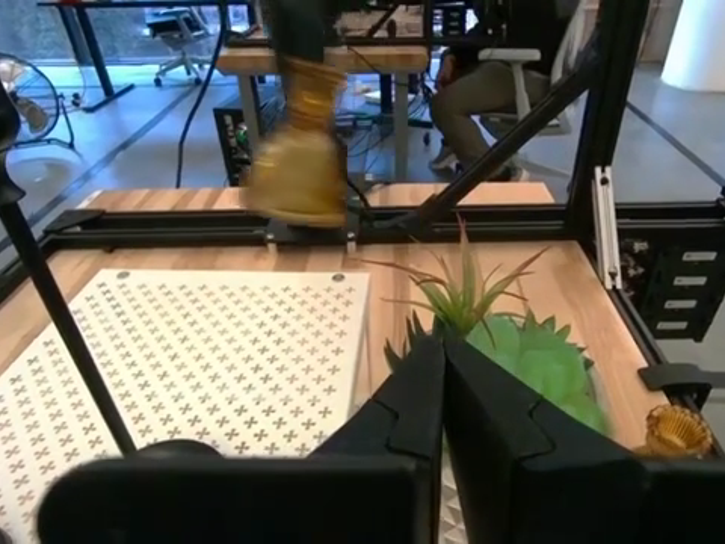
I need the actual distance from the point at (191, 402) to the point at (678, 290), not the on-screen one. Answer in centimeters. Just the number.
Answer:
72.2
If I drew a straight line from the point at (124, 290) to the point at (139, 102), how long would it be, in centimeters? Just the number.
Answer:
510.0
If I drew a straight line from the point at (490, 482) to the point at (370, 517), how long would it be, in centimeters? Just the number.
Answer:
3.9
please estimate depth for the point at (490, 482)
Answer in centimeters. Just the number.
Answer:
6.8
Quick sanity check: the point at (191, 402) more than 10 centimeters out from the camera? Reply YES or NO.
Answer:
YES
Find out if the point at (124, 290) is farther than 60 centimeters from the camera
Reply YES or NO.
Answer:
NO
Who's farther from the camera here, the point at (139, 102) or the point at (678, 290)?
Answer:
point at (139, 102)
